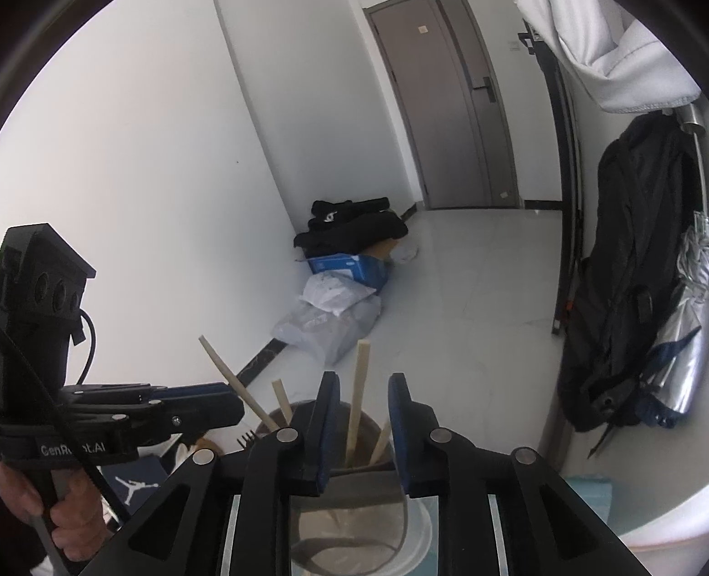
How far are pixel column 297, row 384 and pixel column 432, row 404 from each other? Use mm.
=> About 525 mm apart.
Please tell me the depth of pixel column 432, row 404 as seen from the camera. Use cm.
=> Close to 78.2 cm.
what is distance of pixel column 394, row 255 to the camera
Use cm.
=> Pixel column 394, row 255 sits about 160.3 cm away.
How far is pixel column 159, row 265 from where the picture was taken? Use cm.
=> 81.0 cm, roughly.
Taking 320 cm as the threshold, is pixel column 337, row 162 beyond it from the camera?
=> Nope.
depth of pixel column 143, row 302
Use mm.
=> 765 mm from the camera.
